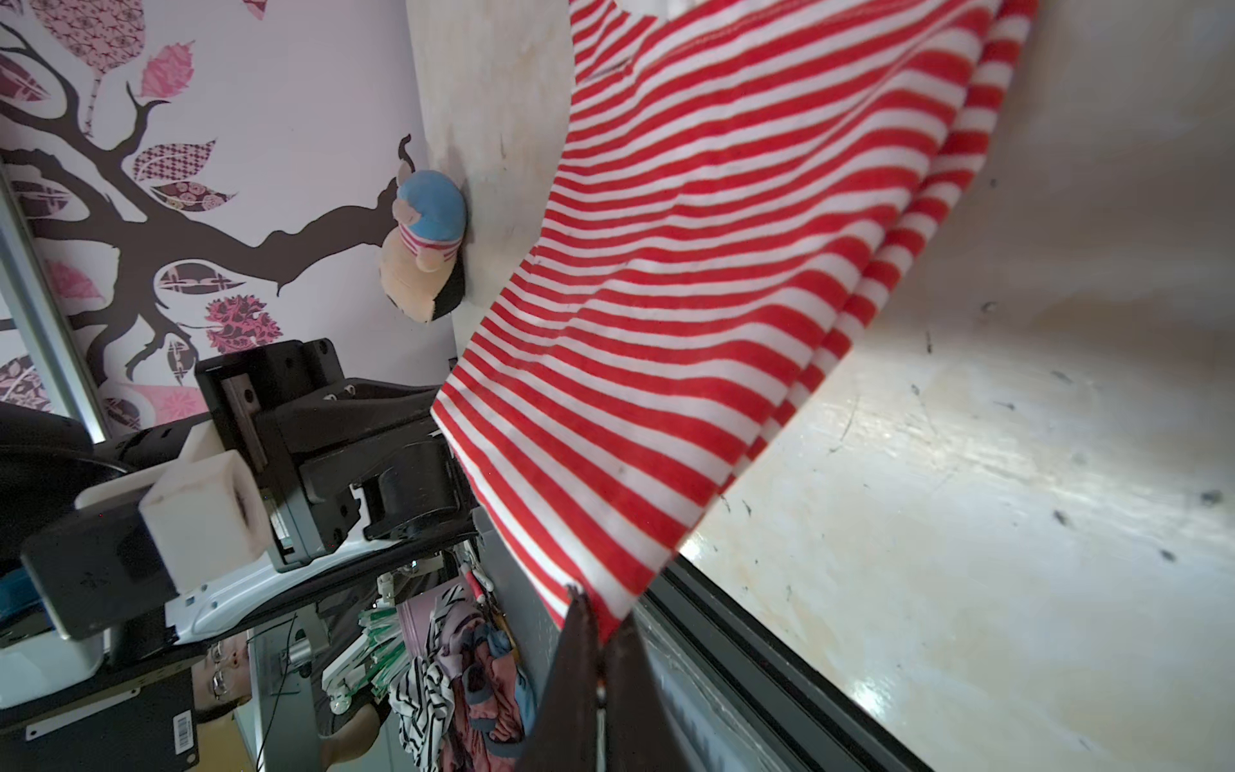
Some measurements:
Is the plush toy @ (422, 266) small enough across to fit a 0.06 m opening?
no
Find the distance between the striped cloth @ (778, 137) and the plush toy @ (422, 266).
0.445 m
